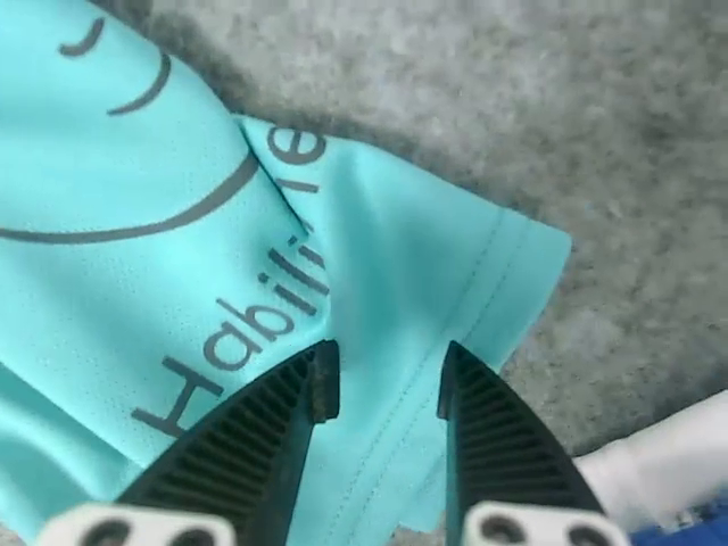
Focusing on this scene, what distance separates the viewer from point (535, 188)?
0.420 feet

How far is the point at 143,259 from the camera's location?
0.122 m

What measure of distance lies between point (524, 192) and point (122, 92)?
95 mm

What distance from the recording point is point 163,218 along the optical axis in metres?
0.119

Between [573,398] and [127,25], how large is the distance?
0.150 metres

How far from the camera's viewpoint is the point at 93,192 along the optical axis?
0.117 m

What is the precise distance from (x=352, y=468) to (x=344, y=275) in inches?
2.20

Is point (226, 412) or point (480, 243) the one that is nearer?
point (226, 412)

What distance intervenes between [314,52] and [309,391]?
0.250ft

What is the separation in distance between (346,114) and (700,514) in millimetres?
136

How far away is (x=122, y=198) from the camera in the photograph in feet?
0.385

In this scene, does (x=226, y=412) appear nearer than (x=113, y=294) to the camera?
Yes

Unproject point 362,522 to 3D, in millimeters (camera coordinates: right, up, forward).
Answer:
(-4, -72, 148)

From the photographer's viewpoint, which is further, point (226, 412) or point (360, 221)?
point (360, 221)

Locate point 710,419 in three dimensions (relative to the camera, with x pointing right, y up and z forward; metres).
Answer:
(0.092, -0.040, 0.141)

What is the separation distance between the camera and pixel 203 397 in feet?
0.435

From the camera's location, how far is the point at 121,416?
0.425 ft

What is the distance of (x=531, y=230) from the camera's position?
0.125m

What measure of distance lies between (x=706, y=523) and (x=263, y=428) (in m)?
0.111

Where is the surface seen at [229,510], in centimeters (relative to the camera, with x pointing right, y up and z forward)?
(-2.3, -3.7, 8.1)

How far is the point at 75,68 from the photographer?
108 mm
